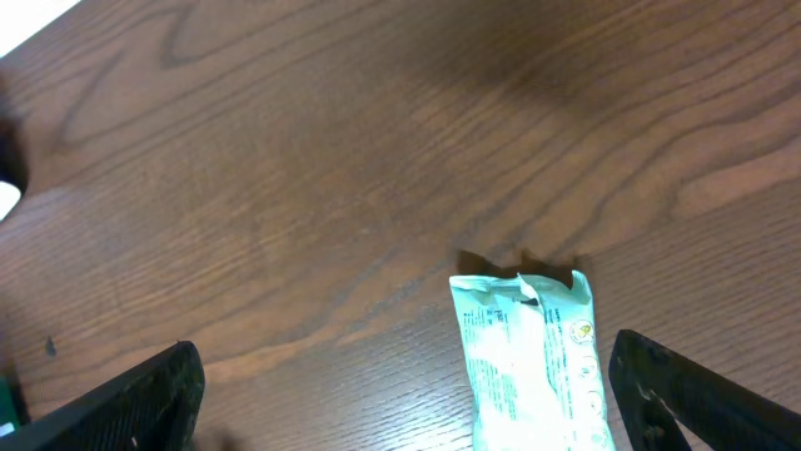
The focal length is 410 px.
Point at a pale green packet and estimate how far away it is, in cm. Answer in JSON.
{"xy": [527, 318], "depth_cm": 22.0}
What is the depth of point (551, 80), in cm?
24.4
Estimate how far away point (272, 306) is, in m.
0.29
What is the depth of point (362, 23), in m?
0.28
